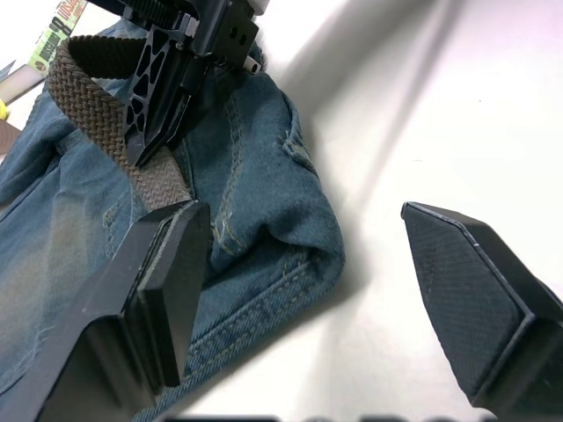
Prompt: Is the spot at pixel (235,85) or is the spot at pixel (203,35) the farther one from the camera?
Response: The spot at pixel (235,85).

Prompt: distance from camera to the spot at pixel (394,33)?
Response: 18.3 cm.

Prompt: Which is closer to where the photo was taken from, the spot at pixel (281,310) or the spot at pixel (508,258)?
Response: The spot at pixel (508,258).

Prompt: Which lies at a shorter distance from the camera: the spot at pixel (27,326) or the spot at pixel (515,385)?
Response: The spot at pixel (515,385).

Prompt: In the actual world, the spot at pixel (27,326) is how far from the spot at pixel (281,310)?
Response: 17.8 cm.

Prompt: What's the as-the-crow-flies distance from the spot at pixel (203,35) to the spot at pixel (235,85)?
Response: 3.3 cm.

